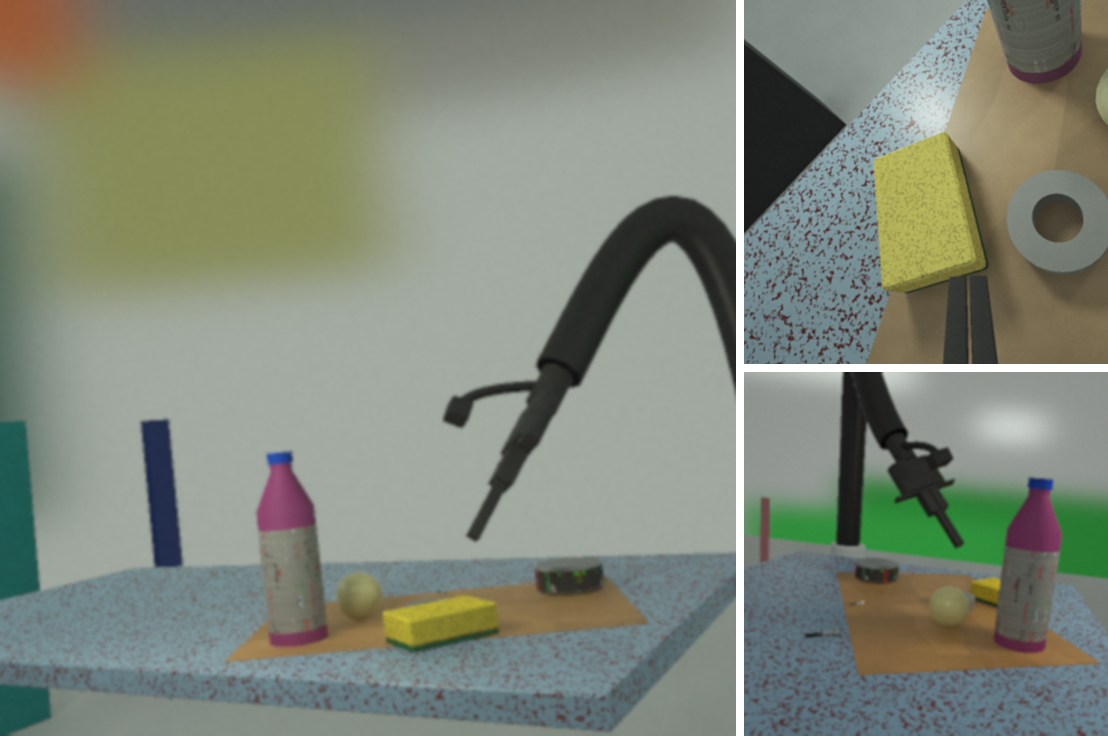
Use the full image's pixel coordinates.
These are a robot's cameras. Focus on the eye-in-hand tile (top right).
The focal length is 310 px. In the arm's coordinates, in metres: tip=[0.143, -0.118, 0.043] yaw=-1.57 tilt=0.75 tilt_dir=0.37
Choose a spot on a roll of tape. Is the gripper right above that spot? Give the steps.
Roll of tape: at (1072, 196)
Spot straight below the gripper: (1013, 300)
Gap right in the picture: about 0.049 m
Gap up in the picture: about 0.059 m
Picture right, in the arm's axes = (cos(yaw), sin(yaw)) = (cos(-1.57), sin(-1.57)) = (0.001, -1.000)
Picture up, in the arm's axes = (-sin(yaw), cos(yaw)) = (1.000, 0.001)
Move = gap right * picture right + gap up * picture up = 0.049 * (0.001, -1.000) + 0.059 * (1.000, 0.001) = (0.059, -0.049) m
New position = tip + move = (0.143, -0.118) + (0.059, -0.049) = (0.202, -0.167) m
Length of the move = sqrt(0.059^2 + (-0.049)^2) = 0.077 m
Lined up (within 0.02 m)? 0.077 >= 0.02, so no
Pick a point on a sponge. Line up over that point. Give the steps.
Sponge: at (926, 217)
Spot straight below the gripper: (1013, 300)
Gap right in the picture: about -0.049 m
Gap up in the picture: about 0.053 m
Picture right, in the arm's axes = (cos(yaw), sin(yaw)) = (cos(-1.57), sin(-1.57)) = (0.001, -1.000)
Picture up, in the arm's axes = (-sin(yaw), cos(yaw)) = (1.000, 0.001)
Move = gap right * picture right + gap up * picture up = -0.049 * (0.001, -1.000) + 0.053 * (1.000, 0.001) = (0.053, 0.049) m
New position = tip + move = (0.143, -0.118) + (0.053, 0.049) = (0.196, -0.069) m
Length of the move = sqrt(0.053^2 + 0.049^2) = 0.072 m
Lined up before the move (within 0.02 m)? 0.072 >= 0.02, so no
